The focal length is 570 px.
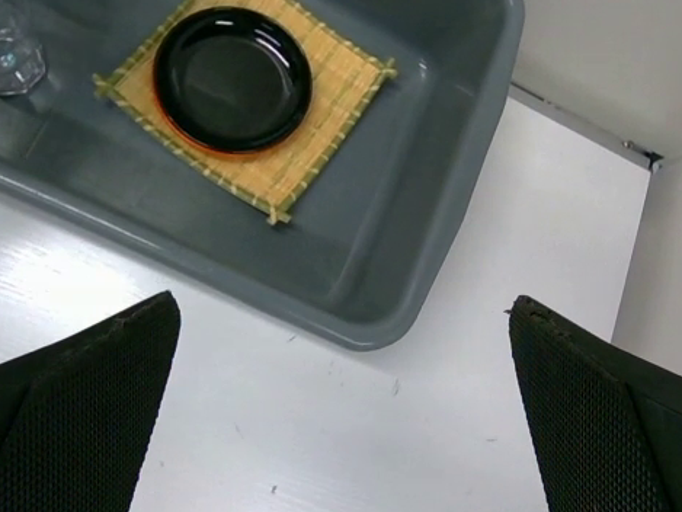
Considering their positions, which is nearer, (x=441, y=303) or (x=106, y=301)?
(x=106, y=301)

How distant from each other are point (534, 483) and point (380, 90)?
1.500 ft

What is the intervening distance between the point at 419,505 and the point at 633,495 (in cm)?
55.0

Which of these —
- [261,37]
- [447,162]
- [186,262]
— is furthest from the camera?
[261,37]

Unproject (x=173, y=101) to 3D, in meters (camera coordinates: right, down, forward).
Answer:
(-0.159, -0.147, 0.542)

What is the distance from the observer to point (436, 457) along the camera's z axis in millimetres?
592

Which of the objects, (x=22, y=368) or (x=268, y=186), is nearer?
(x=22, y=368)

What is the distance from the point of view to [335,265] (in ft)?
1.90

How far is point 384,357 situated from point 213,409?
6.89 inches

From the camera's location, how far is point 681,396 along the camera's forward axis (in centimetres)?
8.0

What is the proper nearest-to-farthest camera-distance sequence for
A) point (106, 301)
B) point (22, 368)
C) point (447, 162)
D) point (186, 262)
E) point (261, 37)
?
point (22, 368), point (186, 262), point (447, 162), point (106, 301), point (261, 37)

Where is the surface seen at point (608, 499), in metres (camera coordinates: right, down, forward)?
(0.041, 0.038, 0.088)

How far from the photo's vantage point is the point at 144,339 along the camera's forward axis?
0.429ft

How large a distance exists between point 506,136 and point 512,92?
0.191 ft

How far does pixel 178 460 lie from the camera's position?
0.53 metres

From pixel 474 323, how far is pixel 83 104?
45.2 cm

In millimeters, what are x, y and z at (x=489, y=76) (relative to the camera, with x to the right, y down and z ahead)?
(131, -158, 491)

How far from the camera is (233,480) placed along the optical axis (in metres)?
0.54

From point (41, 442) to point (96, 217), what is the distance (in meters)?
0.34

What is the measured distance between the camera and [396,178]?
59.1cm

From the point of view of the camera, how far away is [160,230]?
545 mm

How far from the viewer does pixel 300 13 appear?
23.69 inches

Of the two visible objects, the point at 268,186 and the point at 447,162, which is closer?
the point at 447,162
